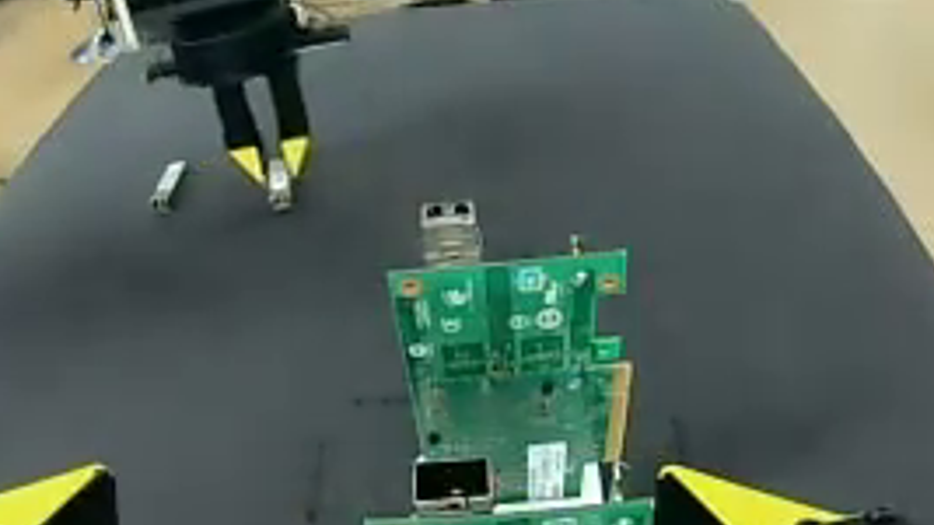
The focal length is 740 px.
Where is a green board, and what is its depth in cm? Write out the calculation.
Pixel: (515, 383)
Endpoints: (409, 391), (625, 370)
Size in pixels = sqrt((625 - 409)**2 + (391 - 370)**2) = 217 px
Real size ~ 6.6 cm
Depth = focal length * real size / size in pixels = 740 * 6.6 / 217 = 22.5 cm
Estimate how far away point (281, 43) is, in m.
0.408
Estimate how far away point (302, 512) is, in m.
0.304
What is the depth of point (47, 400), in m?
0.372
